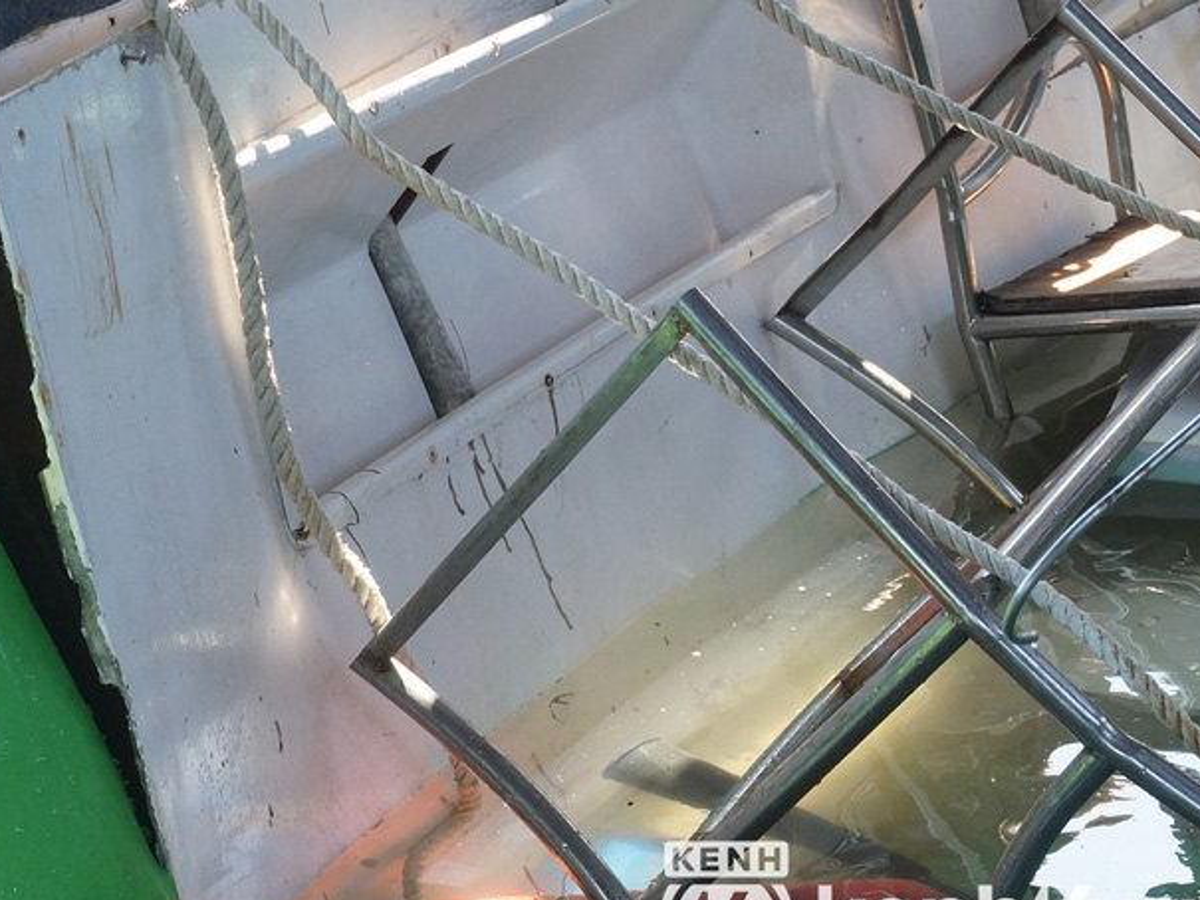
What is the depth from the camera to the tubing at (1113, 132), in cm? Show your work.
Edges: (1104, 65), (1127, 189)
True span across the line of sight ≈ 15.5 cm
Apparent span = √((1127 − 1104)² + (189 − 65)²) = 126 px
Focal length ≈ 3850 px
Depth = focal length × true span / apparent span = 3850 × 15.5 / 126 = 473.6 cm
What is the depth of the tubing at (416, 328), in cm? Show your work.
Edges: (380, 222), (458, 408)
True span across the line of sight ≈ 22.0 cm
Apparent span = √((458 − 380)² + (408 − 222)²) = 202 px
Depth = focal length × true span / apparent span = 3850 × 22.0 / 202 = 419.3 cm
